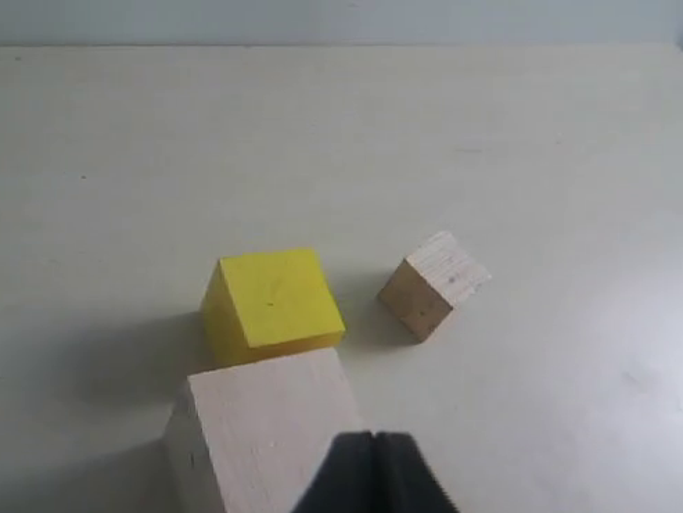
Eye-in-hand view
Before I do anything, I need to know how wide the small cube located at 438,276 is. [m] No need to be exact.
0.05 m
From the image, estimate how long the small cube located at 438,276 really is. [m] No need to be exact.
0.07 m
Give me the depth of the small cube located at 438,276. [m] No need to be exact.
0.46 m
